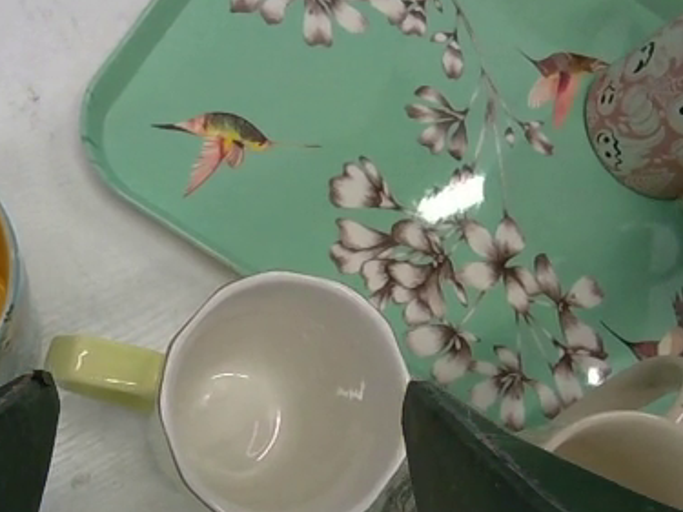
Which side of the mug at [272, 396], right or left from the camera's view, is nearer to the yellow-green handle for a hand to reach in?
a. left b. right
a. left
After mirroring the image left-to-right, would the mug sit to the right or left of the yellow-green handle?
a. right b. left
b. left
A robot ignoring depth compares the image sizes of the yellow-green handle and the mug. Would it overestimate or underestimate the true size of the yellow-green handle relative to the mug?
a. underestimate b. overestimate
b. overestimate
